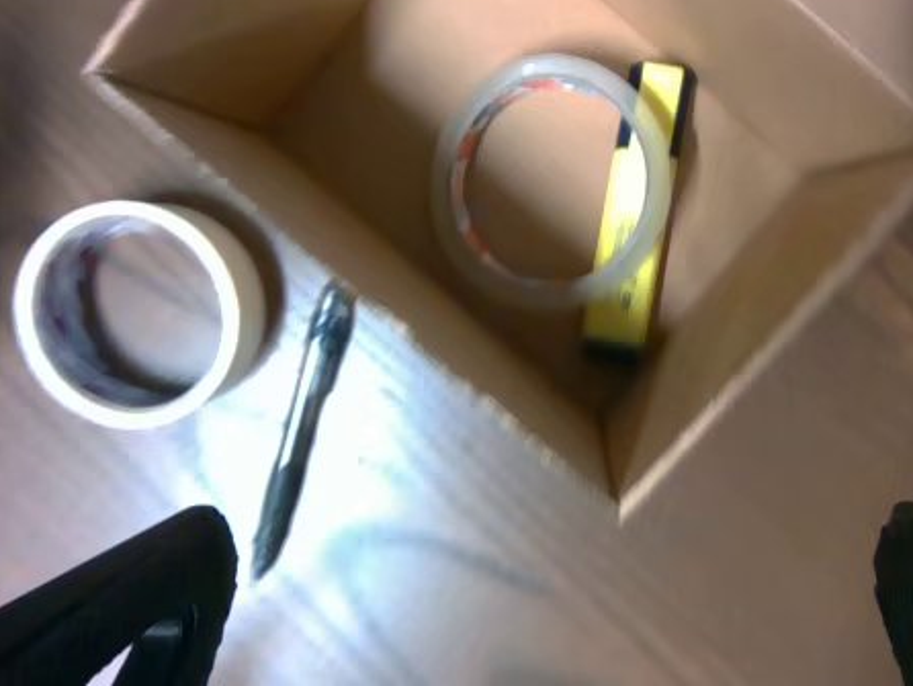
If a vertical line through the gripper splits the frame and I delete the piece holding the white tape roll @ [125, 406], is it the right or left piece that gets deleted?
left
Would the centre of the photo get closer to the white tape roll if the white tape roll were nudged slightly leftward?
no
